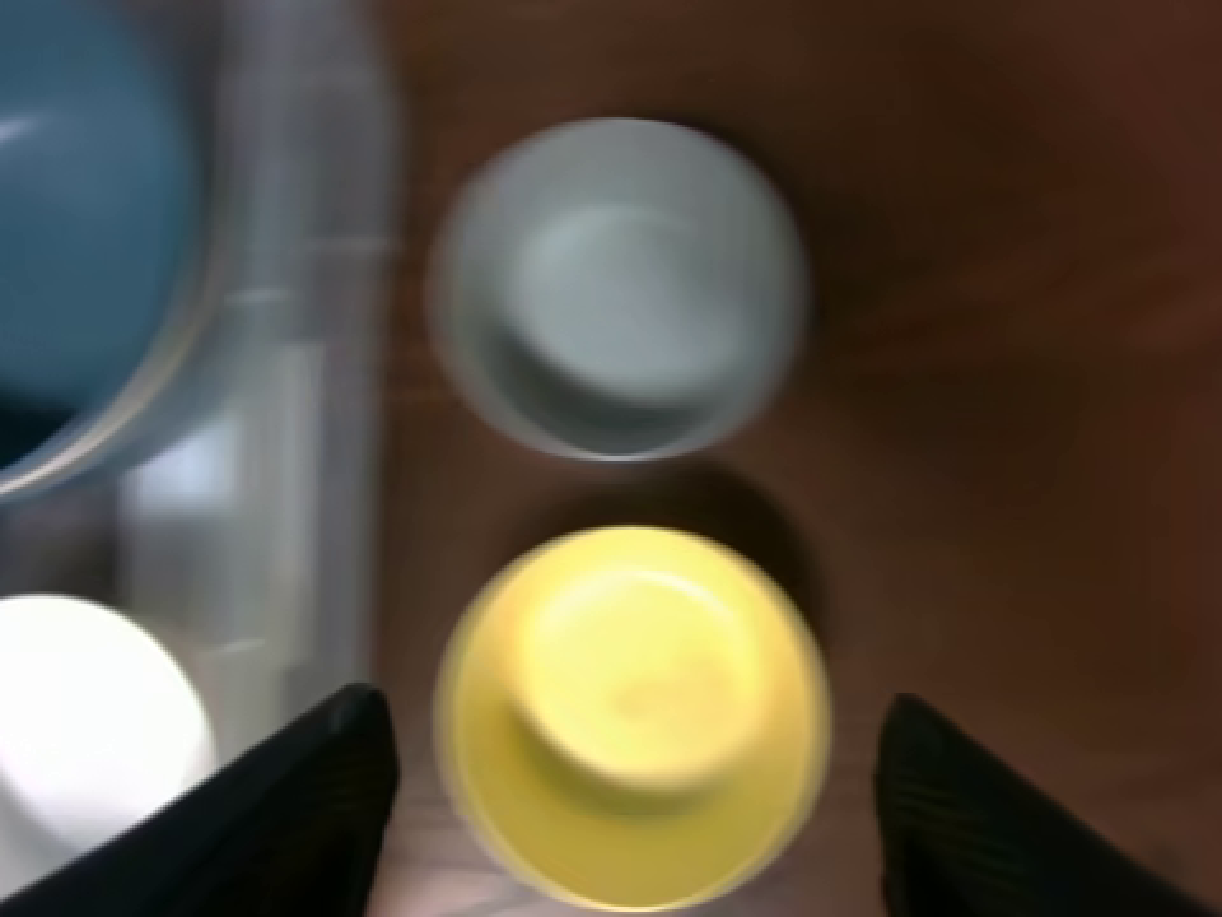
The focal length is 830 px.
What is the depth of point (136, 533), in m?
0.320
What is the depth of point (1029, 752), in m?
0.300
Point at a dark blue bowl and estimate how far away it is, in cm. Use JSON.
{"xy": [6, 154], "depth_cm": 29.9}
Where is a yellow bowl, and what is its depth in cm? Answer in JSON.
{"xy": [635, 711], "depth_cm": 30.5}
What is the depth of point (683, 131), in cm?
30.9
